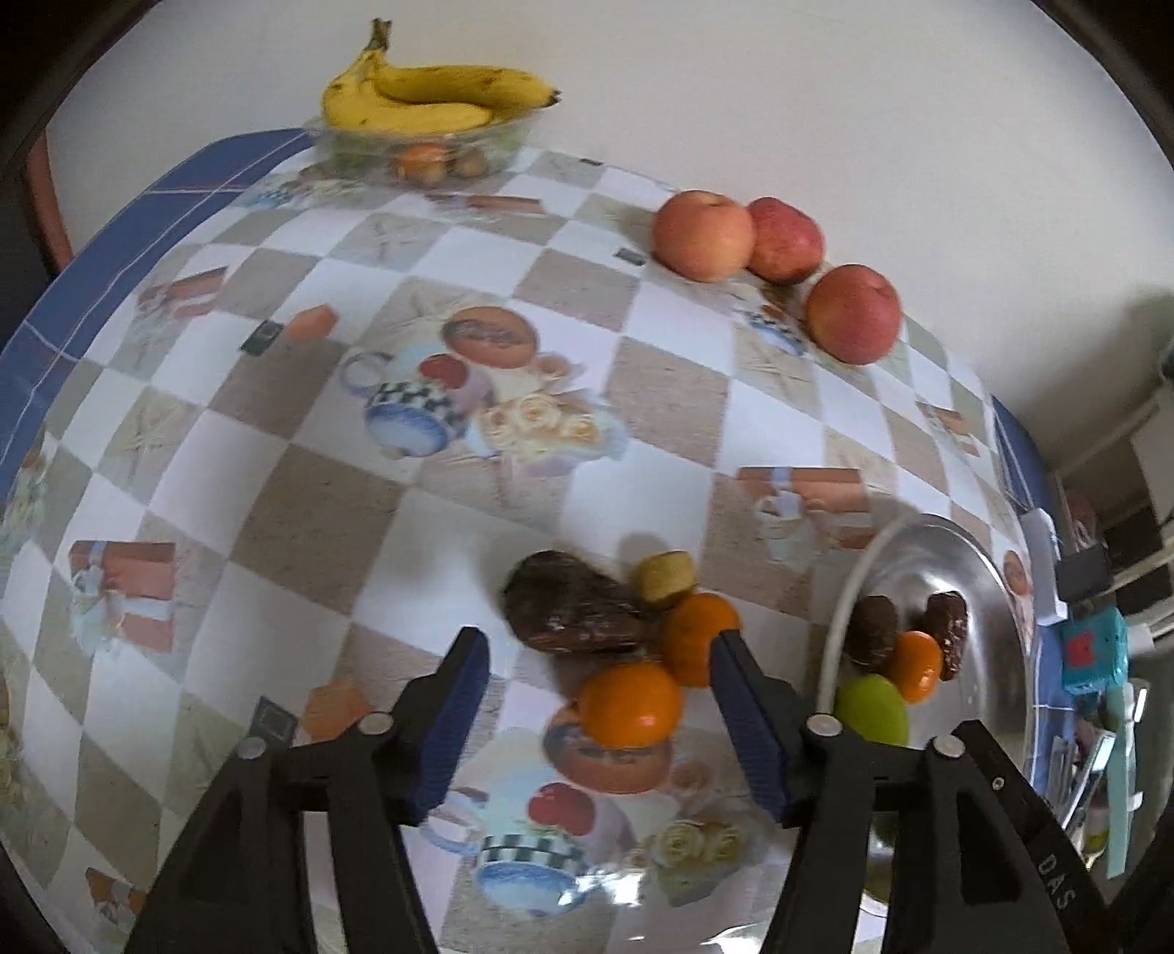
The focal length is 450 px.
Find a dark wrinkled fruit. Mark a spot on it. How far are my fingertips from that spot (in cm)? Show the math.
Where the fingertips would meet: at (593, 633), depth ~ 13.1 cm
Dark wrinkled fruit: at (560, 604), depth ~ 14.3 cm
Ahead = object depth - fingertip depth = 14.3 - 13.1 = 1.2 cm
Right of the fingertips ~ -1.1 cm
Down from the fingertips ~ -0.6 cm
Distance = sqrt(ahead**2 + right**2 + down**2) = sqrt(1.2**2 + (-1.1)**2 + (-0.6)**2) = 1.7 cm
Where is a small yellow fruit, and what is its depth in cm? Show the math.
Location: (666, 577)
Edge pixels: (658, 554), (673, 603)
Size in pixels = sqrt((673 - 658)**2 + (603 - 554)**2) = 51 px
Real size ~ 2.0 cm
Distance = focal length * real size / size in pixels = 450 * 2.0 / 51 = 17.6 cm
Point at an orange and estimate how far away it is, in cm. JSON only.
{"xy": [629, 707], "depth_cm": 13.9}
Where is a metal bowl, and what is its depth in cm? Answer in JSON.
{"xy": [919, 558], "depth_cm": 22.3}
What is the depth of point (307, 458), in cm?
17.3
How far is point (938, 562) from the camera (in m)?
0.225
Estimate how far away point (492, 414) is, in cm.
20.3
